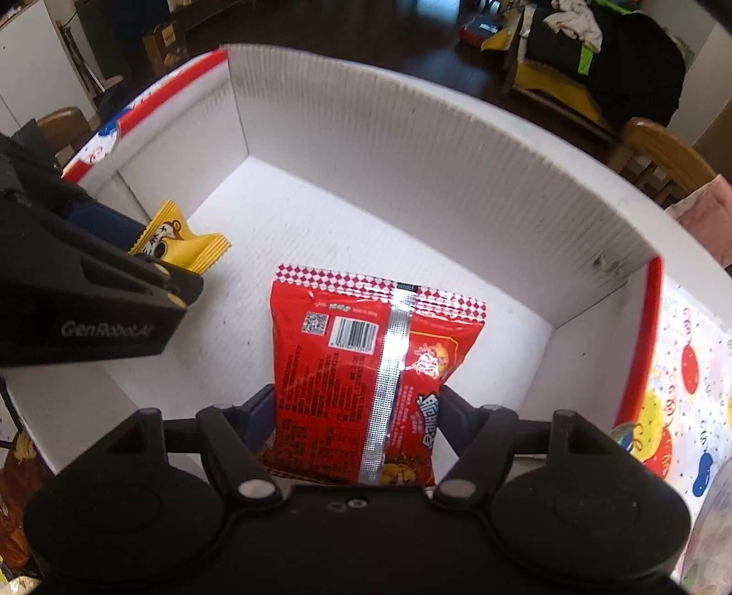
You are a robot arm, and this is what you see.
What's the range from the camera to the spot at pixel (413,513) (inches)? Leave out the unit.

2.0

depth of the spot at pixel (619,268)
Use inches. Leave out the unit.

5.5

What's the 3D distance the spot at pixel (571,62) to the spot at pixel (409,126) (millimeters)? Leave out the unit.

1603

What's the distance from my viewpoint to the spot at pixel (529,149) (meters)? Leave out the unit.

0.130

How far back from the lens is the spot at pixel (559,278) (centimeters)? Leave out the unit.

17.8

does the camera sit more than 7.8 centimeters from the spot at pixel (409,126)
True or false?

True.

